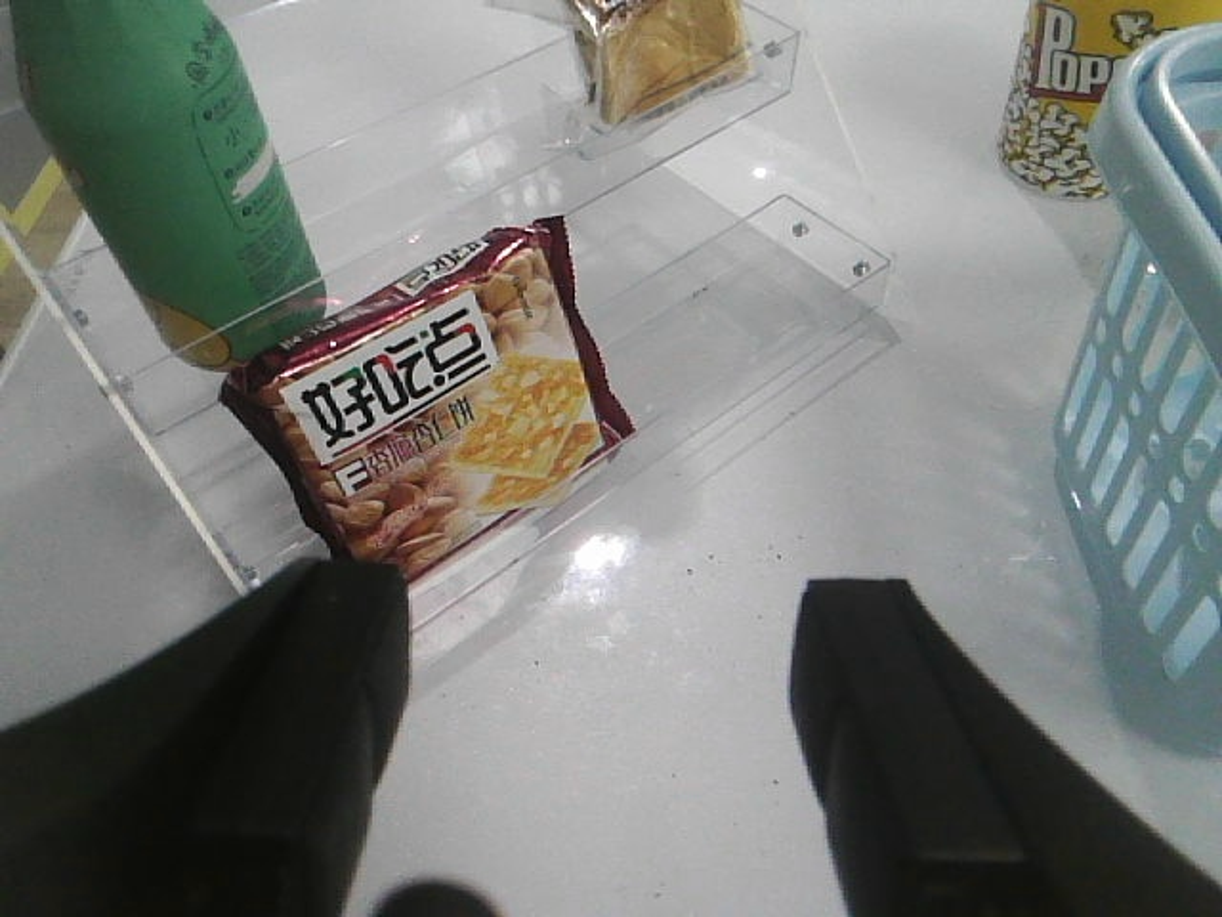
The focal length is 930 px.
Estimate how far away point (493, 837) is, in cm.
35.0
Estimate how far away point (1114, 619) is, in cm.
38.9
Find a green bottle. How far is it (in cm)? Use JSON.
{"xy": [138, 94], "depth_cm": 28.1}
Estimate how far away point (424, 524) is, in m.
0.38
